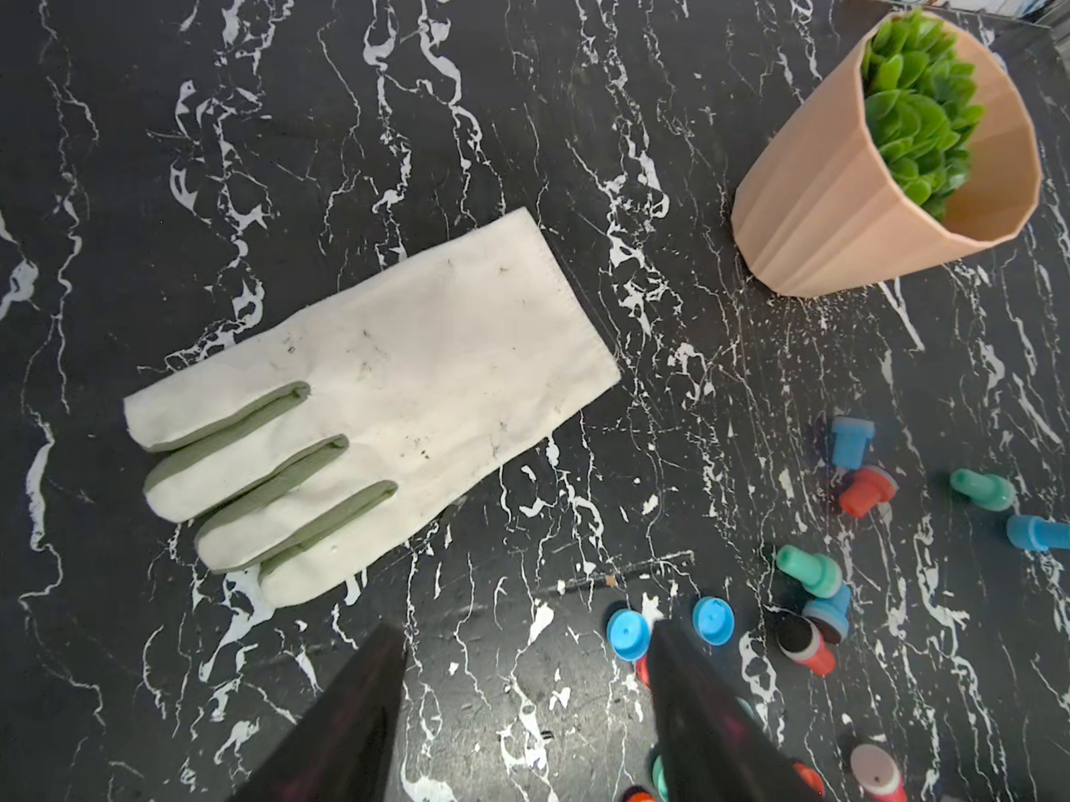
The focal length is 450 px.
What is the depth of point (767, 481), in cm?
32.6
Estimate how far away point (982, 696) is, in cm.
34.3
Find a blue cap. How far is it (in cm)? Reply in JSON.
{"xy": [627, 625], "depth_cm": 27.9}
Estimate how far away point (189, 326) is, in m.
0.25
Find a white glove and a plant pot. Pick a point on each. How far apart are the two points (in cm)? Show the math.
White glove: pixel (413, 379), depth ≈ 26.5 cm
Plant pot: pixel (828, 226), depth ≈ 27.0 cm
Gap in the image plane ≈ 26.3 cm
Depth gap = 27.0 − 26.5 = 0.5 cm
Distance = √(gap in the image plane² + depth gap²) = √(26.3² + 0.5²) = 26.3 cm
